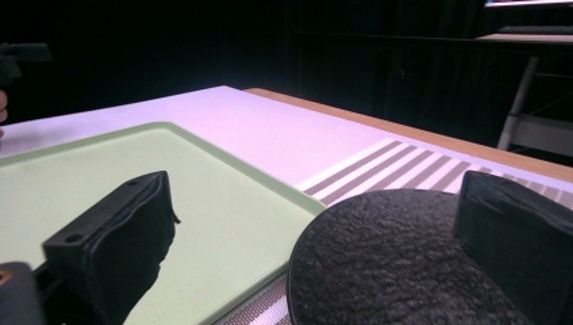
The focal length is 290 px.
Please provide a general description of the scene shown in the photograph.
The photograph shows a pale table holding a light green tray, a striped cloth or mat and a round, dark, slab-like object. Two black gripper fingers are visible in the foreground. The background is mostly dark.
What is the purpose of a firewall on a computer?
A firewall monitors network traffic and blocks connections that are not permitted.
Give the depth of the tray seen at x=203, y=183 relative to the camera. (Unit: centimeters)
~32.3 centimetres
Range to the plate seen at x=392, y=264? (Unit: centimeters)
~20.4 centimetres
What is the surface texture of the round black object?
Rough and uneven
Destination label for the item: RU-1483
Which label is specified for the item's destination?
The specified destination label is RU-1483.
